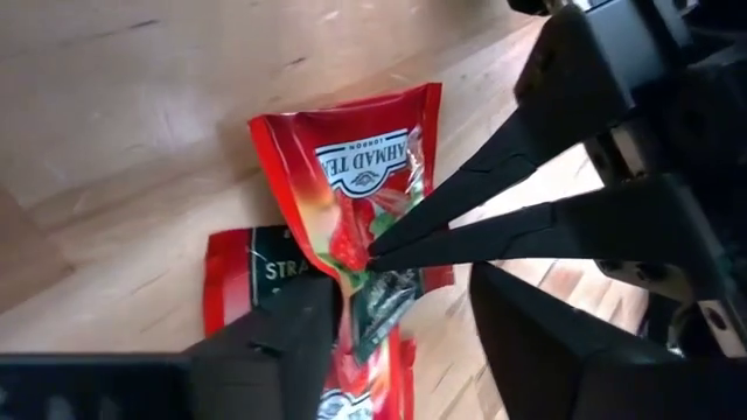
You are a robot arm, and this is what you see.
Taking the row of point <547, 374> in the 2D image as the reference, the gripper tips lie above it.
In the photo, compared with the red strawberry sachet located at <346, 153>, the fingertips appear lower.
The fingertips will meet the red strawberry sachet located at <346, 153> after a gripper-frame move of 18 millimetres left, 35 millimetres up and 6 millimetres forward.
